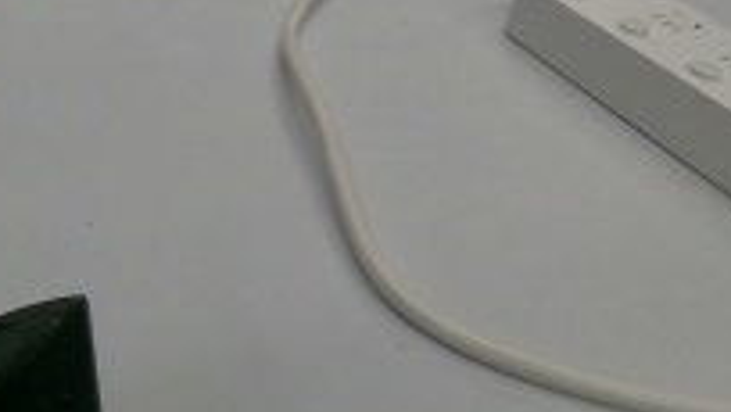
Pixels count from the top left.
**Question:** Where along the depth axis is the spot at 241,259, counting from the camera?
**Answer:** approx. 25.2 cm

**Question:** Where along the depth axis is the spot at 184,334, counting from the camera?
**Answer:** approx. 22.3 cm

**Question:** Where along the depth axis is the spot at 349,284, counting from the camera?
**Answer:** approx. 24.8 cm

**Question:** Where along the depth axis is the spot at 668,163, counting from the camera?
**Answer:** approx. 33.1 cm

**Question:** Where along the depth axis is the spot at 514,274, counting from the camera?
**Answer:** approx. 26.3 cm

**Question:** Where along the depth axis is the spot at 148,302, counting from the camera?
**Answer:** approx. 23.2 cm

